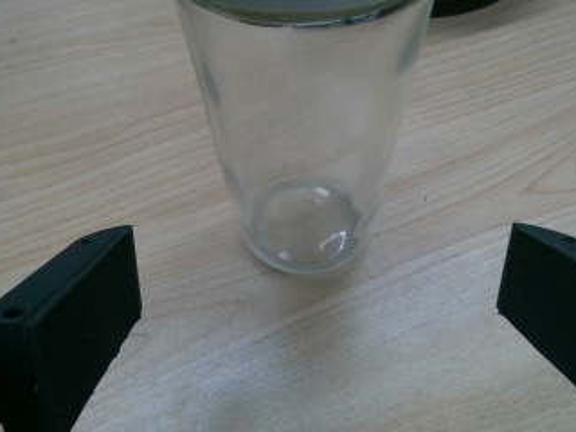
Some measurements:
Operator: how far apart the point at (209, 27) and the point at (567, 359)
Answer in inches. Roughly is fine.
Robot: 4 inches.
Operator: So how far away from us is the point at (161, 247) in this picture (inches)? Roughly is fine.
Robot: 7 inches.
Operator: Work out which of the point at (135, 83) and the point at (116, 314) is closer to the camera.
Robot: The point at (116, 314).
Operator: Looking at this photo, is the point at (567, 359) farther from the camera than the point at (476, 373)? Return a boolean.
Robot: False
